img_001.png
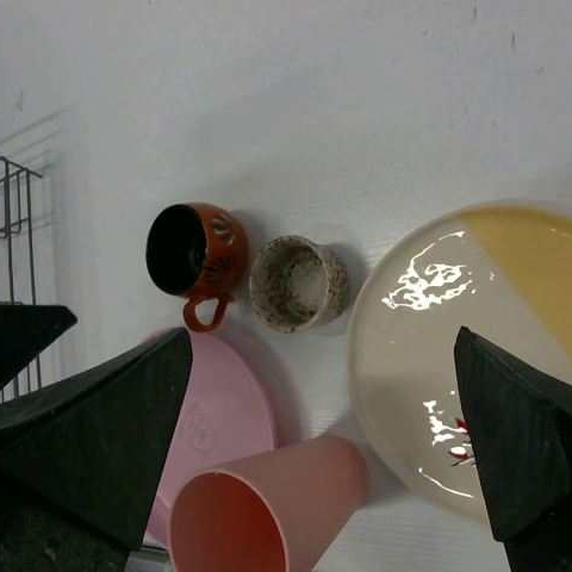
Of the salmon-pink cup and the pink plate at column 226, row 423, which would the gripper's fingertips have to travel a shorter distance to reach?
the salmon-pink cup
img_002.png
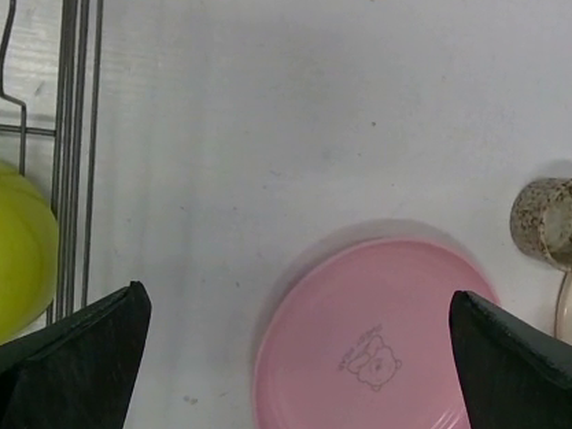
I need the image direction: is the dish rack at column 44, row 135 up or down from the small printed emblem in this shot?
up
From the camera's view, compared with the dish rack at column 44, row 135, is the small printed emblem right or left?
right
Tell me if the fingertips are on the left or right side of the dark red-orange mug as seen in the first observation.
right
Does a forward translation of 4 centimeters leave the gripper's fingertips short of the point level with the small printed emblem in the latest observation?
yep
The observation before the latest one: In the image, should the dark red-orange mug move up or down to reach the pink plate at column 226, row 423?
down
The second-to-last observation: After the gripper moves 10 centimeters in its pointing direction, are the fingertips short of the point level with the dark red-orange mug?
yep
